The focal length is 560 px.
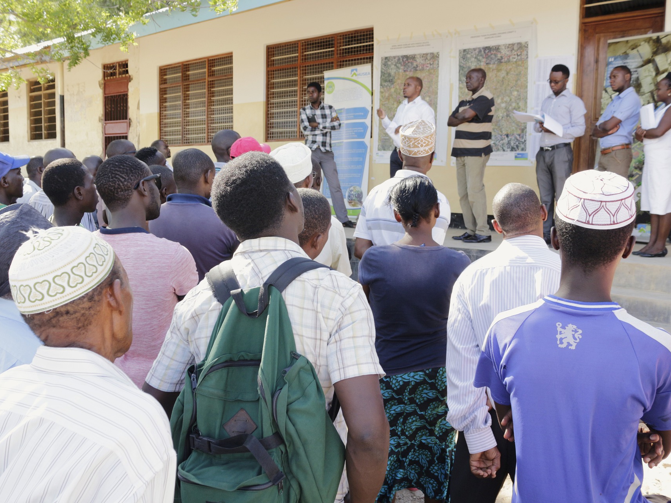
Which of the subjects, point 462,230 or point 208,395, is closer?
point 208,395

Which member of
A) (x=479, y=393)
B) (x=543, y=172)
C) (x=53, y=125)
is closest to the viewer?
(x=479, y=393)

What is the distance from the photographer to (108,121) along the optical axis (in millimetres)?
13100

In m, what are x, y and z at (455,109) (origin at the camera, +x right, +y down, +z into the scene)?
(1.45, -1.71, 6.78)

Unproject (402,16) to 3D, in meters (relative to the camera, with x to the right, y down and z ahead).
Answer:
(0.98, -3.42, 8.14)

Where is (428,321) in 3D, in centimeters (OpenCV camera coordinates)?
(43, 32, 257)

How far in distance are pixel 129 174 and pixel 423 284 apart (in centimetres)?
149

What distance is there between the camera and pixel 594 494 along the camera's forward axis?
1494 mm

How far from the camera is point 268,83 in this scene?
1010 centimetres

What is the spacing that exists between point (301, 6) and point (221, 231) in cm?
737

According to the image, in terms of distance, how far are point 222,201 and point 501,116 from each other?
6408mm

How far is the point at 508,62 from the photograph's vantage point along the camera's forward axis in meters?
7.20

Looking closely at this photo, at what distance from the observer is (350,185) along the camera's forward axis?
8794mm

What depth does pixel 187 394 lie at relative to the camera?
147 centimetres

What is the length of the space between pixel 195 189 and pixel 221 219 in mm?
1916

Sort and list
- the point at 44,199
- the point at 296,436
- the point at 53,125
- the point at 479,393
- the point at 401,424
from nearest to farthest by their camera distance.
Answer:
the point at 296,436
the point at 479,393
the point at 401,424
the point at 44,199
the point at 53,125

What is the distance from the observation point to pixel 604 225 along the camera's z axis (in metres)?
1.55

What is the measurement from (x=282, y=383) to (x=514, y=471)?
134cm

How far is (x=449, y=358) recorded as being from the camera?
2.26m

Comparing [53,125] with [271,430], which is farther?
[53,125]

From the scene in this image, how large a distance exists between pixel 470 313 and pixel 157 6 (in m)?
8.88

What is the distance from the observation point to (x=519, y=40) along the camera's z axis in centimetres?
708

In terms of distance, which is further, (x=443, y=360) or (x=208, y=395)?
(x=443, y=360)
